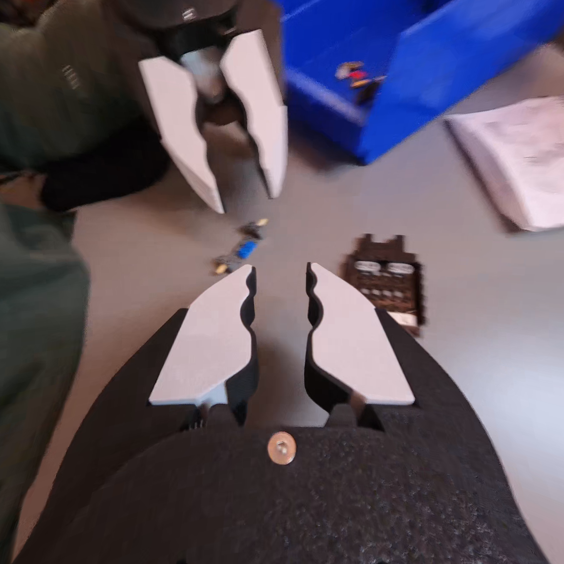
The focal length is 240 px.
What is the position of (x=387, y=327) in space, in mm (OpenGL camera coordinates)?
(38, -16, -85)

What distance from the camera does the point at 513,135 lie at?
21.4 cm

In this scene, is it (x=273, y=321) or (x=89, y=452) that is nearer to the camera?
(x=89, y=452)

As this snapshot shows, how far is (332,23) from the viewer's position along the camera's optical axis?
29.5 cm

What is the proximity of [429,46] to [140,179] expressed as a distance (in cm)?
27.9

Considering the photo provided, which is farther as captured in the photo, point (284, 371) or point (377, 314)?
point (284, 371)

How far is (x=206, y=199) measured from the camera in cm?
16.6

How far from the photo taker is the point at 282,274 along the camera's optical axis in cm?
20.3

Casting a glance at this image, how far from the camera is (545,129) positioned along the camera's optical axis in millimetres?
210

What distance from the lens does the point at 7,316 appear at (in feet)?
0.579

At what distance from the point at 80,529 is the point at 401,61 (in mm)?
234

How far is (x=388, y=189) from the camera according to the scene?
218mm

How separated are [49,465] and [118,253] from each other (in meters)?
0.179

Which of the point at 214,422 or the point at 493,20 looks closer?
the point at 214,422

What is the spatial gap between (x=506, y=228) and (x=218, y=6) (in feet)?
0.806

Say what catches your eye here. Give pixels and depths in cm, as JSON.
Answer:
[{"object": "plate", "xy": [384, 280], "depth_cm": 18.4}]

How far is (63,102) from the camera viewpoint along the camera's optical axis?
0.736 ft

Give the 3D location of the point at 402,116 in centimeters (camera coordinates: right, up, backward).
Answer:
(10.0, 13.8, -19.8)
